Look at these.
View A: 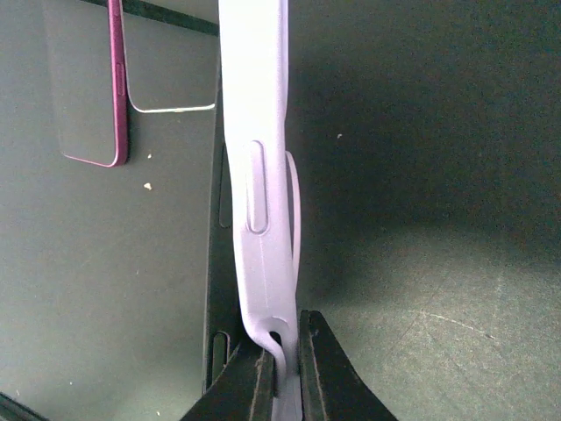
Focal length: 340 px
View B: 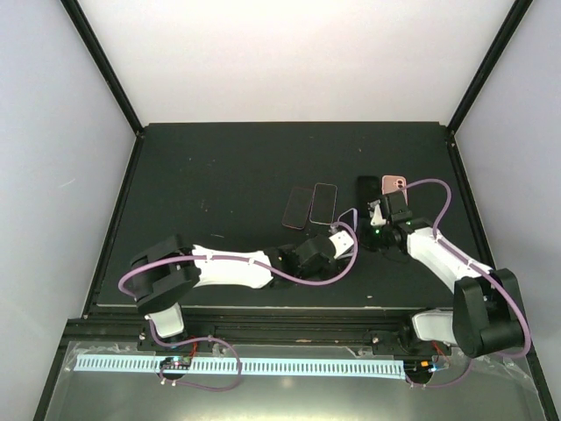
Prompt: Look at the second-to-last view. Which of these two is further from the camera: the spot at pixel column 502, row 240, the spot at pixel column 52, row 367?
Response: The spot at pixel column 52, row 367.

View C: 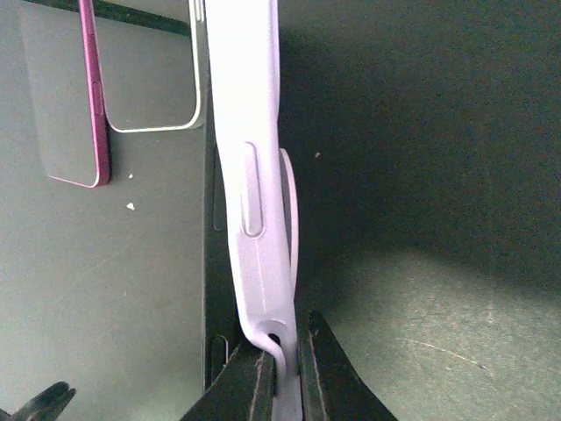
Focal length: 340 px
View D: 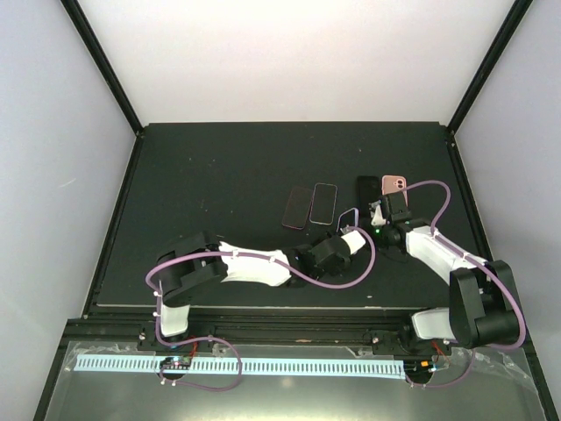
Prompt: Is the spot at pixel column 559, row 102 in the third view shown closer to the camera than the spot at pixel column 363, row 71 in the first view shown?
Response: Yes.

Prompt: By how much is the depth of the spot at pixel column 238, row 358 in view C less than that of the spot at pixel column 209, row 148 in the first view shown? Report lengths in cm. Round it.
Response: 10 cm.

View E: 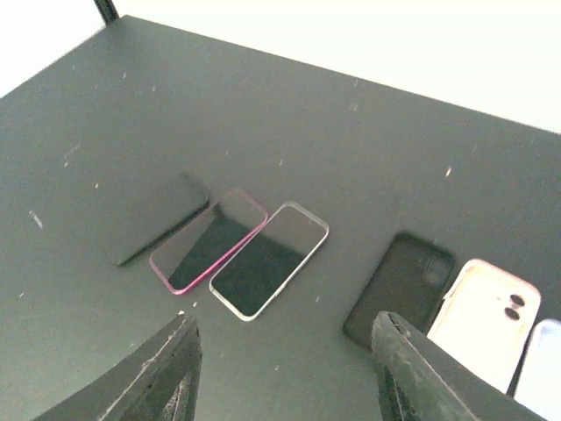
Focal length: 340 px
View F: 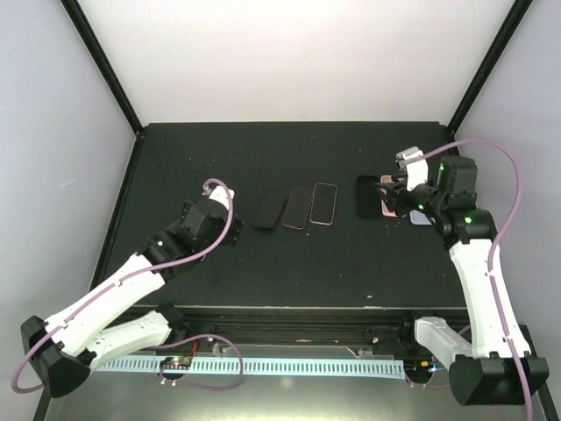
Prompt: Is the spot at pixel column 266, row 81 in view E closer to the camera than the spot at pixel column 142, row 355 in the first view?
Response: No.

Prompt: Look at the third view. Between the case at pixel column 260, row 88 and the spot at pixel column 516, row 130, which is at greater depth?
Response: The spot at pixel column 516, row 130.

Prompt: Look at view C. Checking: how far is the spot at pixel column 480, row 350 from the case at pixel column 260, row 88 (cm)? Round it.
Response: 11 cm.

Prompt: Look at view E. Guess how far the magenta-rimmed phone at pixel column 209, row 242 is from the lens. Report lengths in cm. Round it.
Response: 43 cm.

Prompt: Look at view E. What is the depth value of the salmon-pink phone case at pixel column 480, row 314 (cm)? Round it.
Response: 35 cm.

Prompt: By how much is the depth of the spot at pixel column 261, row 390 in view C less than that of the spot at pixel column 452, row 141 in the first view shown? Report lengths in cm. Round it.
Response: 5 cm.

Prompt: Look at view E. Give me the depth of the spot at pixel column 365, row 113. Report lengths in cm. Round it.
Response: 53 cm.

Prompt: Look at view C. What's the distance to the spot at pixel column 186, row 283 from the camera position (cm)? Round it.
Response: 18 cm.

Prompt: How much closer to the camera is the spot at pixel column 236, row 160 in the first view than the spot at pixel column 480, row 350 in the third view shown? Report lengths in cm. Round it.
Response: 4 cm.

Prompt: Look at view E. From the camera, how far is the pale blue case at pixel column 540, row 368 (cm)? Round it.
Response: 32 cm.

